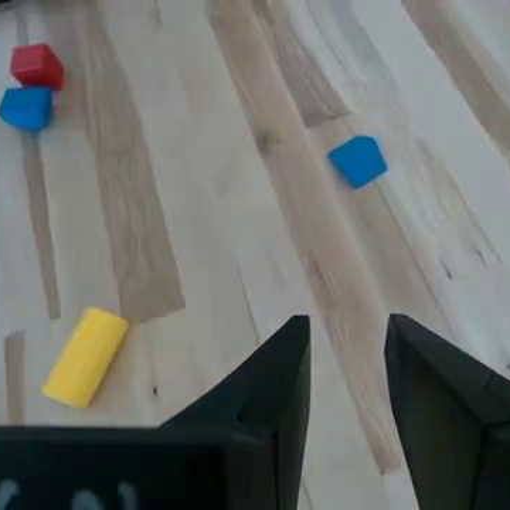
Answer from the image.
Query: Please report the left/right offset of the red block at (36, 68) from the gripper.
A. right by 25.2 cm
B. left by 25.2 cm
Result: B
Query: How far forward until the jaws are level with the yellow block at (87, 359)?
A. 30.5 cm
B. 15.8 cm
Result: B
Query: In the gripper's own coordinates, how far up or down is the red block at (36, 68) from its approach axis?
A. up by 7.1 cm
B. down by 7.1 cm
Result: A
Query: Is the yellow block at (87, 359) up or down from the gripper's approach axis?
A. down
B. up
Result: A
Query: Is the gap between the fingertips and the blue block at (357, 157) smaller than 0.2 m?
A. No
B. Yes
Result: A
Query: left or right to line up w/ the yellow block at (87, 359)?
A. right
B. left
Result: B
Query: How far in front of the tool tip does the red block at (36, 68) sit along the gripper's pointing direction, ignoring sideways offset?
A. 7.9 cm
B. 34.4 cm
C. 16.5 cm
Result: B
